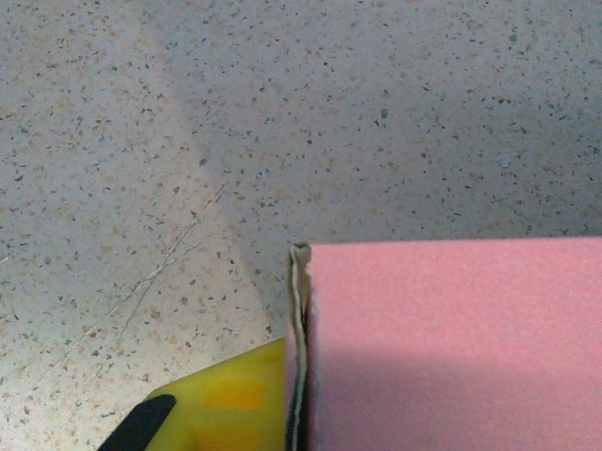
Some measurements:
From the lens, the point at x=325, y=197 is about 17.8 cm away.
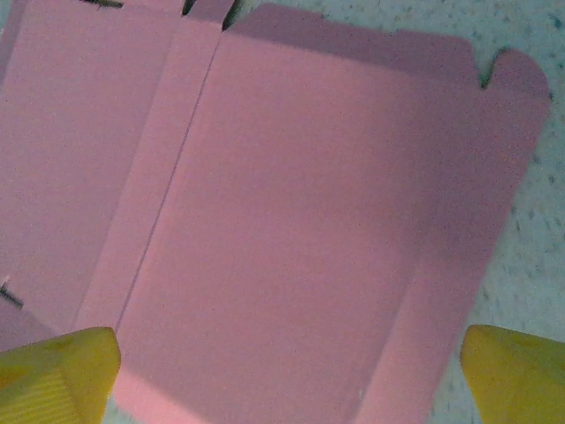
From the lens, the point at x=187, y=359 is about 18.4 cm away.
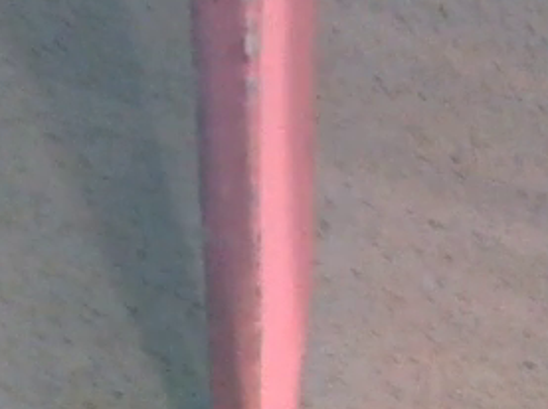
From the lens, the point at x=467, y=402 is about 41.2 cm away.
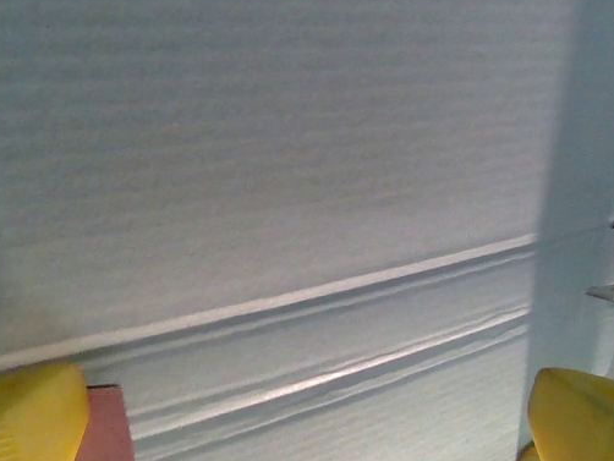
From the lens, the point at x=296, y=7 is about 9.3 cm away.
